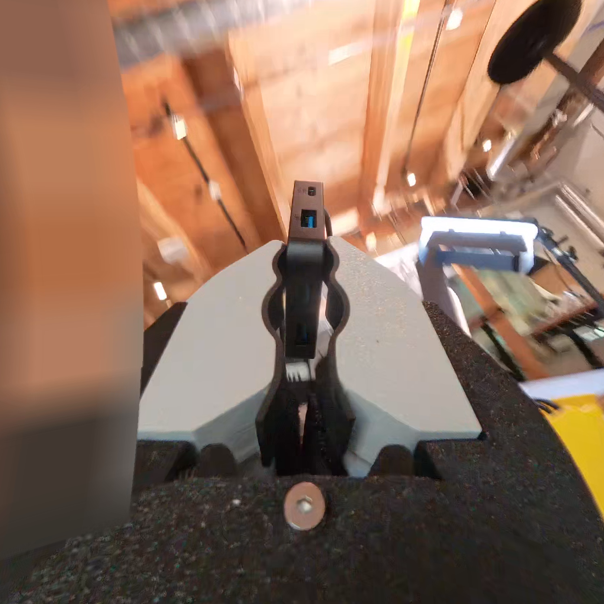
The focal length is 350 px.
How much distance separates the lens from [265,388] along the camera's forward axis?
7.4 cm

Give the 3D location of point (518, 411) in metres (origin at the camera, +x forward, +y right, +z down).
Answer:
(0.070, 0.042, 0.021)

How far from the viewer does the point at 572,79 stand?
128.4cm

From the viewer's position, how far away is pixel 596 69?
3792 mm

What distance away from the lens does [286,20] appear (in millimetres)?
2333

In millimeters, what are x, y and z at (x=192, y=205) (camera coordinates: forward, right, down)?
(3865, -1231, -1119)

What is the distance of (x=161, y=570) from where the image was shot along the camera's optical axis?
1.90 inches

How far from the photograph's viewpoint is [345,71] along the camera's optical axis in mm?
2941

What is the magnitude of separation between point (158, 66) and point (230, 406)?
9.791ft

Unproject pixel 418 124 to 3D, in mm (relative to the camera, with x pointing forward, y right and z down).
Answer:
(4016, 1435, -2193)

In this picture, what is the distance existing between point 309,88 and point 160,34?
1.821 metres

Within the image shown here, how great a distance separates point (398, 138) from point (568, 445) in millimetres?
4412

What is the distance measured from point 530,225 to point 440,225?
0.205 meters

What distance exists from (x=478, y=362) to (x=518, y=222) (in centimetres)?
92.6

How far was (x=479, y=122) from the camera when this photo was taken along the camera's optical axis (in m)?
3.827

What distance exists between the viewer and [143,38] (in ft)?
4.798

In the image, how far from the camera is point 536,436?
0.216 feet
